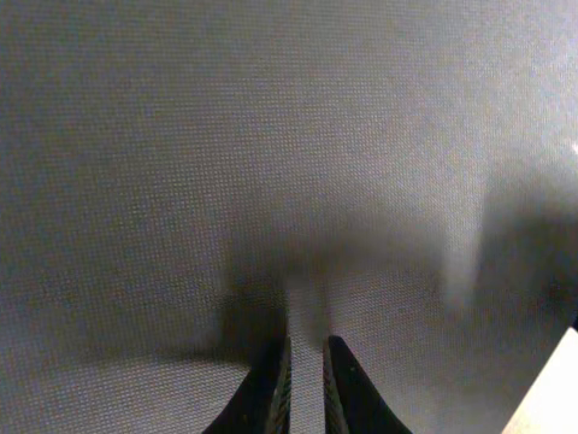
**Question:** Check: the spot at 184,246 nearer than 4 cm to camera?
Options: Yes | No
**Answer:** No

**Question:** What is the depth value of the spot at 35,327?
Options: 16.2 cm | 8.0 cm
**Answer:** 8.0 cm

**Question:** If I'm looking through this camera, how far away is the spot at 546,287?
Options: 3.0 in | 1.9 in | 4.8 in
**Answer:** 4.8 in

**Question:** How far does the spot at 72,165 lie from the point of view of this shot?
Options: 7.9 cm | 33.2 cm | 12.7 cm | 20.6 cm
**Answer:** 7.9 cm

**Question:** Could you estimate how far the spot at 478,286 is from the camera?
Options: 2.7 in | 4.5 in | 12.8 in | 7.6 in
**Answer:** 4.5 in

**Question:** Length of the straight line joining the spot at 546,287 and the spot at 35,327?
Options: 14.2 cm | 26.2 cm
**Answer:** 14.2 cm

